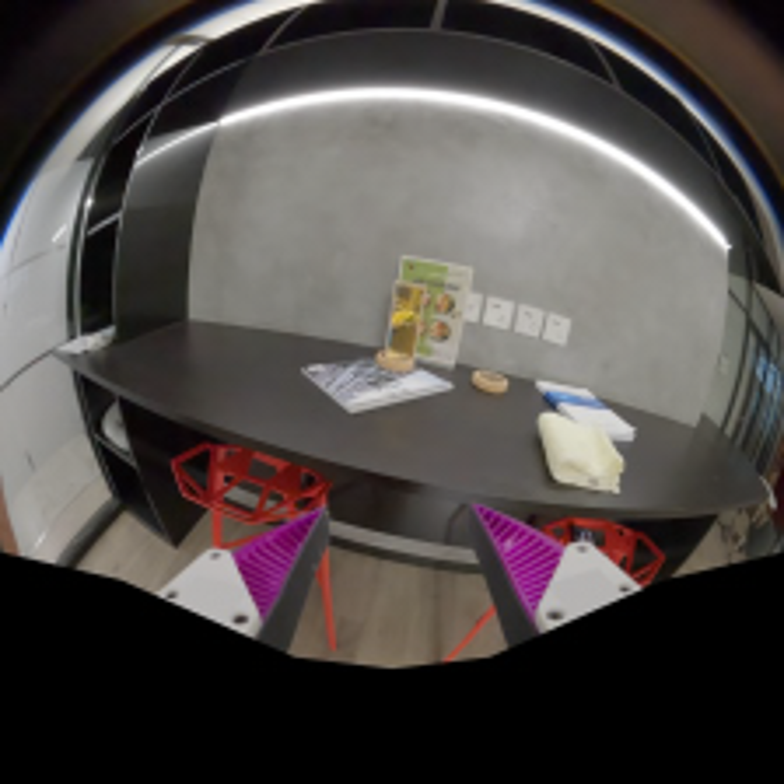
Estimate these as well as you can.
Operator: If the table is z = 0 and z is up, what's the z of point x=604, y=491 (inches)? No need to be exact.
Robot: Roughly 0 in
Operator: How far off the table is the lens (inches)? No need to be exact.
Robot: Roughly 11 in
